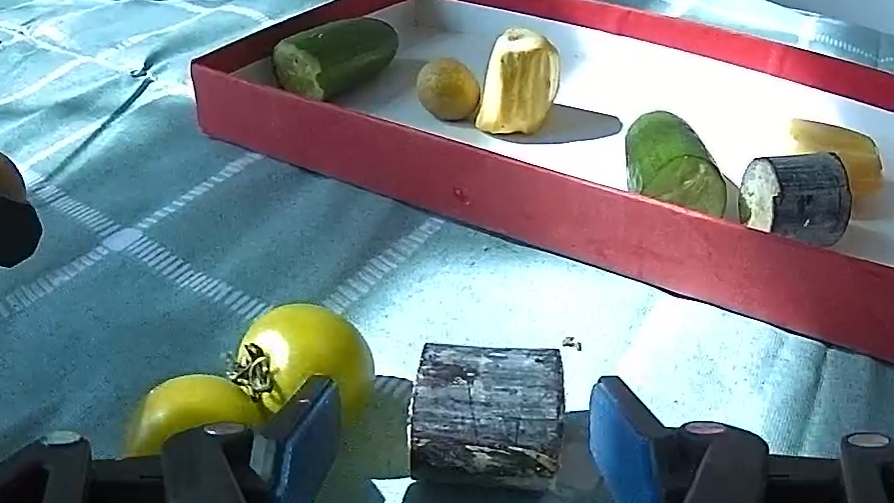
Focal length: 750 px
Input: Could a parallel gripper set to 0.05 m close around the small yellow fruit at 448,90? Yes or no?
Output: yes
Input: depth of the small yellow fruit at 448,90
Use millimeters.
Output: Roughly 324 mm from the viewpoint.
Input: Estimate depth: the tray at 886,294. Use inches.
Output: I'd say 7.7 in.
